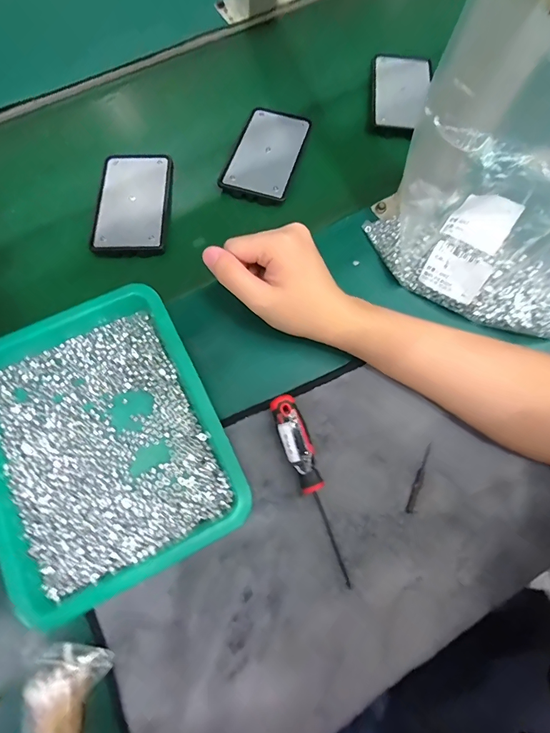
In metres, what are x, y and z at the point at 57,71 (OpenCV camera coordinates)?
(-0.356, -0.484, 0.655)

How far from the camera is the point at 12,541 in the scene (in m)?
0.289

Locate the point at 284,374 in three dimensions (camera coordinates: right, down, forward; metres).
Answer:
(0.008, 0.007, 0.348)

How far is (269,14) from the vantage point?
491mm

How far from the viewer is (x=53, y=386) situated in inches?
13.28

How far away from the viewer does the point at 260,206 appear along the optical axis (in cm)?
41.4

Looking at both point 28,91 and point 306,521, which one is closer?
point 306,521

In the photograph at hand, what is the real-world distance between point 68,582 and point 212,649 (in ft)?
0.376

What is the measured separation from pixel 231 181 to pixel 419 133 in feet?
0.607

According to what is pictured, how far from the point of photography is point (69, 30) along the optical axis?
2.026 ft

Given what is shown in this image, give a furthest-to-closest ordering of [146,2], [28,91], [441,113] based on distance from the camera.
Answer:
1. [28,91]
2. [146,2]
3. [441,113]

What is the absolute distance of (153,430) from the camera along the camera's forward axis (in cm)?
32.9

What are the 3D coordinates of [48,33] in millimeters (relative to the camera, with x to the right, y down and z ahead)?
(-352, -517, 620)

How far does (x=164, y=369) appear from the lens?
342 millimetres

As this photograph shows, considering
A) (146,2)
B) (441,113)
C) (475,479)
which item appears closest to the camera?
(441,113)

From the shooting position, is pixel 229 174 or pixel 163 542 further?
pixel 229 174

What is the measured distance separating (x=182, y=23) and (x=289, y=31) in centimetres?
19.6

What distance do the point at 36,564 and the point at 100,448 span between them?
9.0 cm

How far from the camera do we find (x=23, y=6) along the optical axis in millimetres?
594

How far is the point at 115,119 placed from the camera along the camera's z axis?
0.430 meters

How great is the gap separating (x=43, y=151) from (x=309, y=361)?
0.366m

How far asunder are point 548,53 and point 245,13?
0.407 metres

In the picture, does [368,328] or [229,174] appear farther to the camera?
[229,174]
